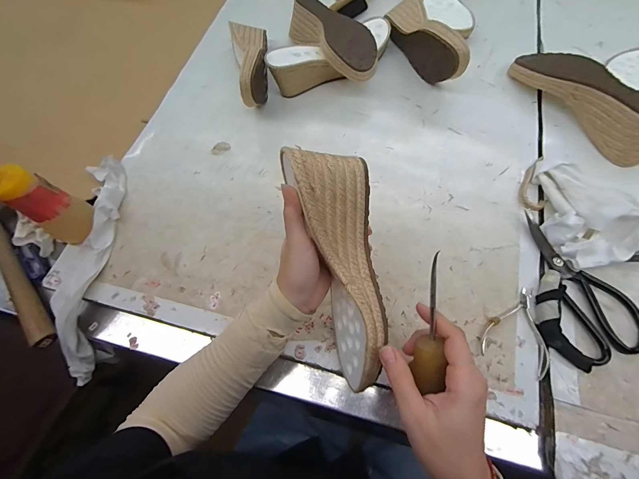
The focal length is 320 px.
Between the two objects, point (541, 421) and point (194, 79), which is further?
point (194, 79)

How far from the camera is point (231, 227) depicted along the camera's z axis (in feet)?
1.522

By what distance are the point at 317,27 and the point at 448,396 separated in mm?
582

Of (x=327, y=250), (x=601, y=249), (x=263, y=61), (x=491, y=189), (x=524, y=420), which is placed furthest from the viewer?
(x=263, y=61)

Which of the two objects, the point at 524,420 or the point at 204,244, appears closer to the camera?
the point at 524,420

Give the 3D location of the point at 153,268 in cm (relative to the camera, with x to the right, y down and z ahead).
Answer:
(-23.3, 4.1, 44.3)

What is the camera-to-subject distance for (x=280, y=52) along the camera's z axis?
52.1cm

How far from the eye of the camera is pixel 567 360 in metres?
0.352

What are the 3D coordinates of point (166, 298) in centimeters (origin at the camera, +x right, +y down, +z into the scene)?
(-20.5, 7.9, 42.3)

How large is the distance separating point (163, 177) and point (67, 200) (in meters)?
0.133

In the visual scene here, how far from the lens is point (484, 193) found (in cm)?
45.5

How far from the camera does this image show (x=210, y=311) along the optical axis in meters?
0.408

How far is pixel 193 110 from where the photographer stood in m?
0.568

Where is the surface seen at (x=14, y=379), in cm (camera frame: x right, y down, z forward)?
(-64.1, 29.5, 66.5)

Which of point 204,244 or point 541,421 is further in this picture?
point 204,244

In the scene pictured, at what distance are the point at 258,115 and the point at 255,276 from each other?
0.303 meters

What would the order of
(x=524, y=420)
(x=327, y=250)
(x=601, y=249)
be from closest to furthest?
(x=327, y=250) < (x=524, y=420) < (x=601, y=249)

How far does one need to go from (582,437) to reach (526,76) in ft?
1.666

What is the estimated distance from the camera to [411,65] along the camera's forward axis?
569 millimetres

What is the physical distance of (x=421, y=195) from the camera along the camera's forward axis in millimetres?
459

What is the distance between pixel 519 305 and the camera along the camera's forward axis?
384mm

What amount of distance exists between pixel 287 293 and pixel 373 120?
0.365m

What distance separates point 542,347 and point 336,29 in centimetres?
53.6
